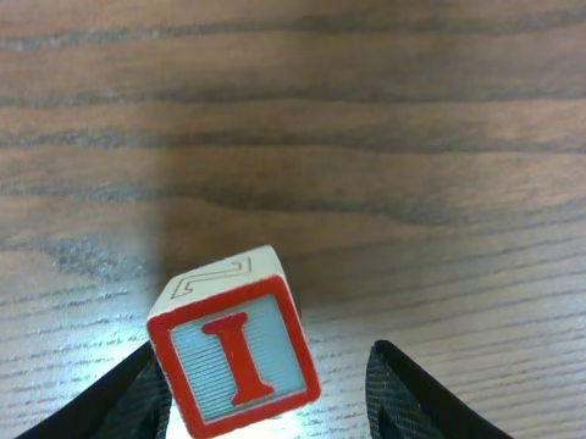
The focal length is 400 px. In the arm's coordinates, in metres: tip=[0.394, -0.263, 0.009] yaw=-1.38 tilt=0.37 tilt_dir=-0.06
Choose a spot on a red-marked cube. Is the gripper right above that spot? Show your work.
Red-marked cube: pixel (227, 335)
Going straight down, the gripper lands at: (263, 360)
Error right in the image ~ -0.008 m
Error up in the image ~ 0.011 m
Image right, in the arm's axes = (cos(yaw), sin(yaw)) = (cos(-1.38), sin(-1.38)) = (0.190, -0.982)
Image up, in the arm's axes = (-sin(yaw), cos(yaw)) = (0.982, 0.190)
Move = error right * image right + error up * image up = -0.008 * (0.190, -0.982) + 0.011 * (0.982, 0.190) = (0.009, 0.010) m
New position = tip + move = (0.394, -0.263) + (0.009, 0.010) = (0.403, -0.253) m
Length of the move = sqrt(0.009**2 + 0.010**2) = 0.013 m
Lined up (within 0.02 m)? 0.013 < 0.02, so yes
